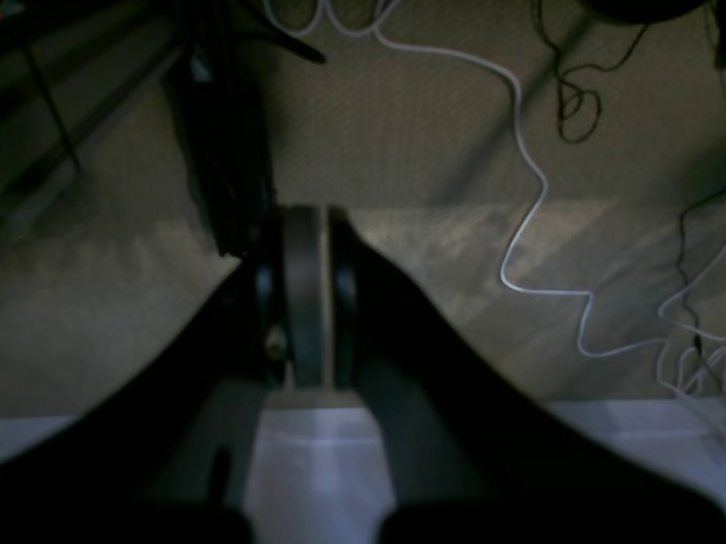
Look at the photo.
Which is the more distant of the point at <498, 337> and the point at <309, 133>? Reply in plain English.
That's the point at <498, 337>.

Determine whether the point at <566, 372> or the point at <99, 12> is closer to the camera. Reply in plain English.
The point at <99, 12> is the nearer one.

Estimate the camera's range to the point at <466, 153>. Report lengths in inches. Reply in plain English.
Maybe 28 inches.

